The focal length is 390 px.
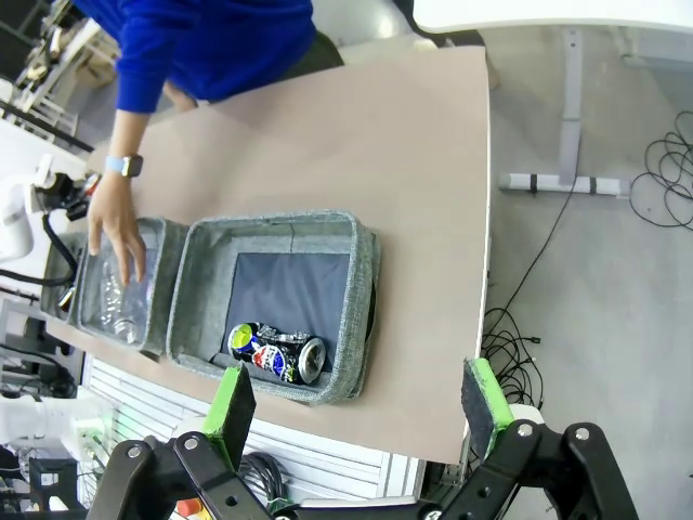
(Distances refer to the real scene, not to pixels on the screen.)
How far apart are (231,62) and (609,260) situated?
3.873 ft

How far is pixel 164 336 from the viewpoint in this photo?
22.75 inches

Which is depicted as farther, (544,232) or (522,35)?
(522,35)

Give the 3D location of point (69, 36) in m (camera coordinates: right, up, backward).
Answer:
(-2.970, 2.491, -2.890)

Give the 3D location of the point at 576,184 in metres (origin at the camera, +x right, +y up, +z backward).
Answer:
(0.751, 0.277, -1.116)

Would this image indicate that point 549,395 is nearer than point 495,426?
No

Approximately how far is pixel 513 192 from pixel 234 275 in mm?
1012

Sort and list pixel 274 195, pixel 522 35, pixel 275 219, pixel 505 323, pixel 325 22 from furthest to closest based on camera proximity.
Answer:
pixel 325 22
pixel 522 35
pixel 505 323
pixel 274 195
pixel 275 219

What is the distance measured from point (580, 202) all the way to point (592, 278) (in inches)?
10.22

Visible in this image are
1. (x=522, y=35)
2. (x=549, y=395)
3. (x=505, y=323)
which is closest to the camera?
(x=549, y=395)

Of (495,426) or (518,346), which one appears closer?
(495,426)

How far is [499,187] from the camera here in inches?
49.57

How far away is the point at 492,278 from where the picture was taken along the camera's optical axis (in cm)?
120.5

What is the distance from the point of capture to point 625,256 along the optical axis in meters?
1.02

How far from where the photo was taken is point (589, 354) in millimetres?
1008

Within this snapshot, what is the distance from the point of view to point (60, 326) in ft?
2.93

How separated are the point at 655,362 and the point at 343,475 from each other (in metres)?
0.99

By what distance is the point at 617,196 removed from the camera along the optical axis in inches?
41.87

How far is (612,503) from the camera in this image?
0.203ft

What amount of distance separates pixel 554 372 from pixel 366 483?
762 millimetres

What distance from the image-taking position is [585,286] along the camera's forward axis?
3.484ft

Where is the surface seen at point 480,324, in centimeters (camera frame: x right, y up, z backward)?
(15.5, -6.4, -43.7)

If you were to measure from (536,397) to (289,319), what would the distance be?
0.89m
